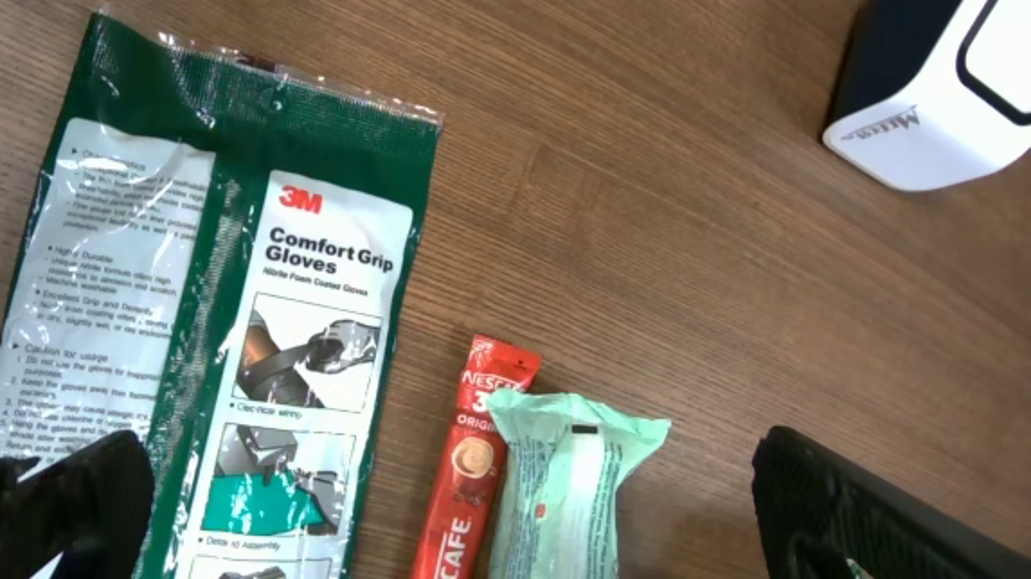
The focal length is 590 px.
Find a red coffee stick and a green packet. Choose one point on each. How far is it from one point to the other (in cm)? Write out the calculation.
Red coffee stick: pixel (501, 364), depth: about 25.2 cm
Green packet: pixel (225, 222), depth: about 21.2 cm
Gap in the image plane: about 11.9 cm
Depth gap = 25.2 - 21.2 = 4.0 cm
Distance = sqrt(gap in the image plane^2 + depth gap^2) = sqrt(11.9^2 + 4.0^2) = 12.6 cm
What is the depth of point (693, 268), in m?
0.302
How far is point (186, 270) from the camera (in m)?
0.207
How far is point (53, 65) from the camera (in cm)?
20.9
